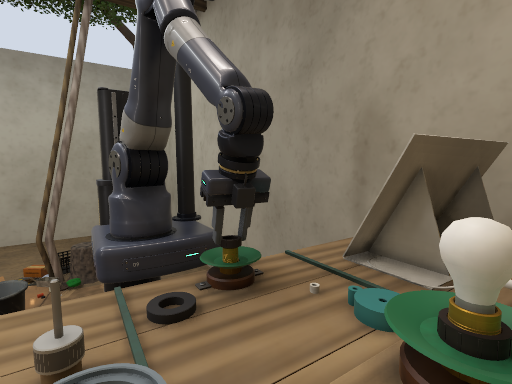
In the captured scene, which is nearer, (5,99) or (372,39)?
(372,39)

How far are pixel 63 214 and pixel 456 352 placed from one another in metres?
4.700

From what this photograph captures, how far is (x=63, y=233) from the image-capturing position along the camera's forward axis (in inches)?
154.80

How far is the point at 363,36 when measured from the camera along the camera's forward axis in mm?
1178

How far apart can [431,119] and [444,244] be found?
3.159ft

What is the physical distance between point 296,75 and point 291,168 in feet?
1.699

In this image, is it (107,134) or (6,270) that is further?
(6,270)

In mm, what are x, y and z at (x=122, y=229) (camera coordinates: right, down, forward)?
(-301, 84, 624)

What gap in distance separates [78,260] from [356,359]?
2.719m

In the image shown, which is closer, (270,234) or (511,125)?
(511,125)

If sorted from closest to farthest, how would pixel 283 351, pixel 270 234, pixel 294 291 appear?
pixel 283 351, pixel 294 291, pixel 270 234

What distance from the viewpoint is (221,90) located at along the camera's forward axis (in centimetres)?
40.9

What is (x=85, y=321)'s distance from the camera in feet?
1.262

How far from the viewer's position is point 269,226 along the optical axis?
185.6 cm

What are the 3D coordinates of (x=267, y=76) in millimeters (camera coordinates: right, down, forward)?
(74, -739, 1775)

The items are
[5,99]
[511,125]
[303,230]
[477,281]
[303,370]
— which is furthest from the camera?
[5,99]

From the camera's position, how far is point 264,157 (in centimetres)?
185.8

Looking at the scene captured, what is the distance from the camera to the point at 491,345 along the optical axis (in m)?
0.176

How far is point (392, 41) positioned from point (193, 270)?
7.885 ft

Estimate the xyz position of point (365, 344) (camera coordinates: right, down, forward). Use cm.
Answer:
(13.0, 18.1, 32.9)

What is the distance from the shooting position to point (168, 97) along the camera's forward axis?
0.616 m

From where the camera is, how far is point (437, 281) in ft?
1.629

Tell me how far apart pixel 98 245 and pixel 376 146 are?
3.466 ft
